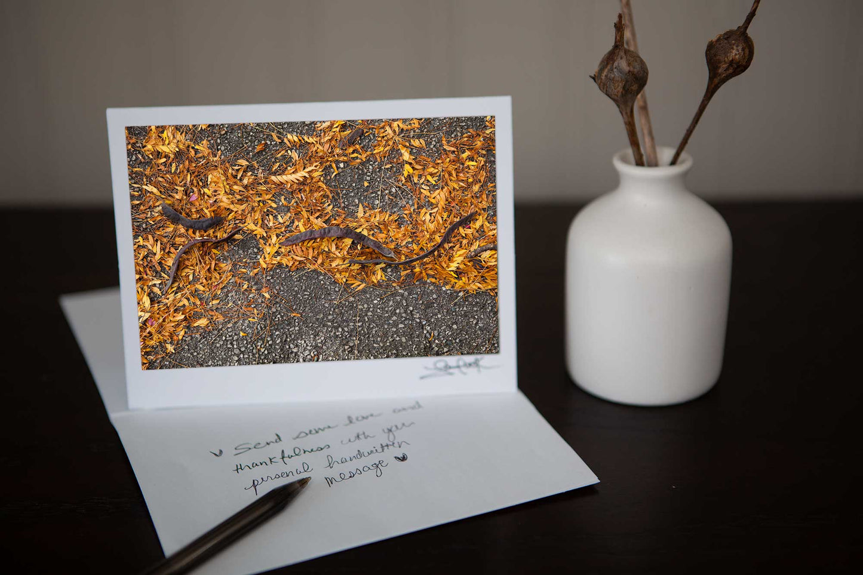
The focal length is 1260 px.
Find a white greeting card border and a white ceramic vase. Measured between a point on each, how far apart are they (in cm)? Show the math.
White greeting card border: at (314, 372), depth ≈ 49.3 cm
White ceramic vase: at (647, 288), depth ≈ 46.3 cm
Gap in the image plane ≈ 12.9 cm
Depth gap = 49.3 − 46.3 = 3.0 cm
Straight-line distance = √(gap in the image plane² + depth gap²) = √(12.9² + 3.0²) = 13.2 cm
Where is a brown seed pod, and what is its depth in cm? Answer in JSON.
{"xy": [623, 83], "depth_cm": 43.8}
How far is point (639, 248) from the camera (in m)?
0.461
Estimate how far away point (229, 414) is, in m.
0.485
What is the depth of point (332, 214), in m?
0.484
